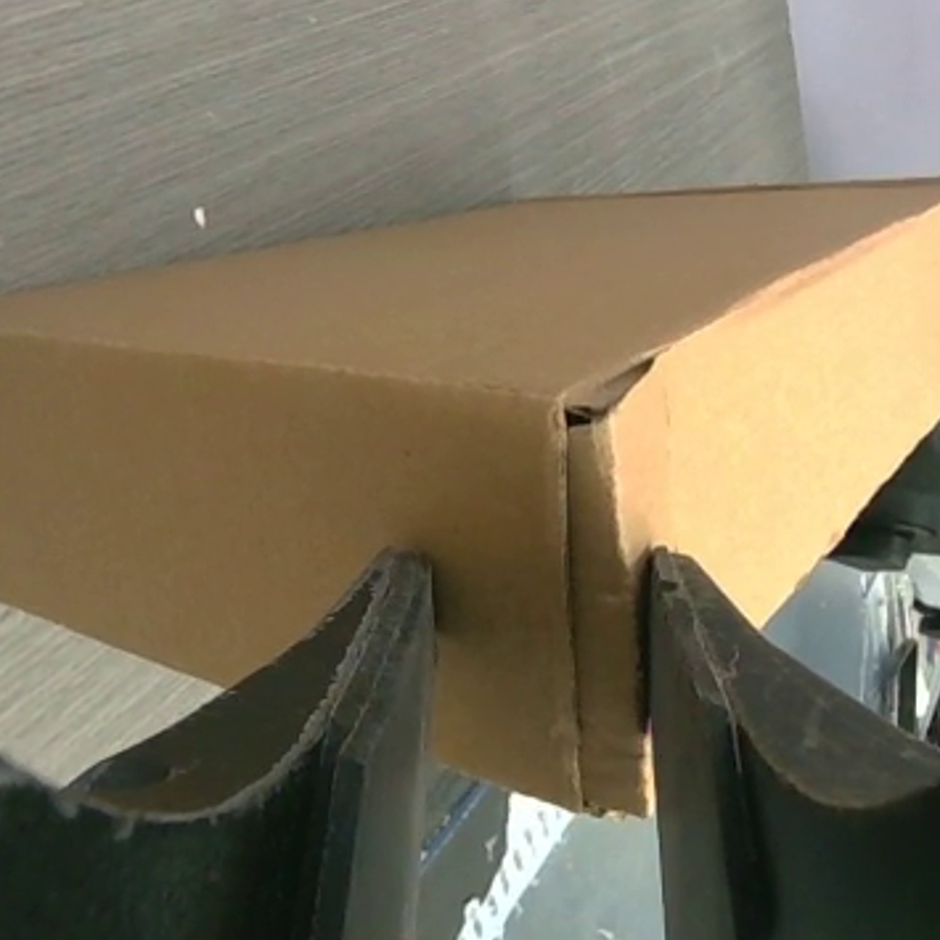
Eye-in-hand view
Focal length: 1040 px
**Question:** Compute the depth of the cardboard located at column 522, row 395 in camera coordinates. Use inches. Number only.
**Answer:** 5.0

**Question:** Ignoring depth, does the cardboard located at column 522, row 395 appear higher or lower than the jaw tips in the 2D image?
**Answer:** higher

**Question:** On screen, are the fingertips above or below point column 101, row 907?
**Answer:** above

